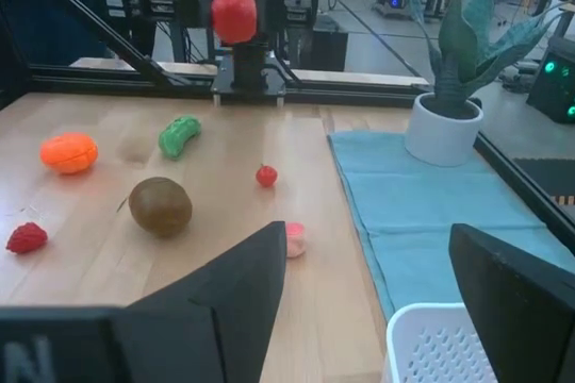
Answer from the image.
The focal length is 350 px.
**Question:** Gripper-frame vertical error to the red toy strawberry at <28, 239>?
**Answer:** 9.0 cm down

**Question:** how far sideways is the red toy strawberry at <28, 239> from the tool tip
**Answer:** 27.7 cm left

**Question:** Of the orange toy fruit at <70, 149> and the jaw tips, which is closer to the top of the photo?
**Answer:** the orange toy fruit at <70, 149>

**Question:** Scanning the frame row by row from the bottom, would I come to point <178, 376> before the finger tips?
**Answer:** yes

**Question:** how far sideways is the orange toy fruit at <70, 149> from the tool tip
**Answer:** 30.4 cm left

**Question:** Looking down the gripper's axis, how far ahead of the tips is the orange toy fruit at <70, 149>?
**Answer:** 27.5 cm

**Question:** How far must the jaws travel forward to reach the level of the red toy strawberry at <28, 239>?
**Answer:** 16.6 cm

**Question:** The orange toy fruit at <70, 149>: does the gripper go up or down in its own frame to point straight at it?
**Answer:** down

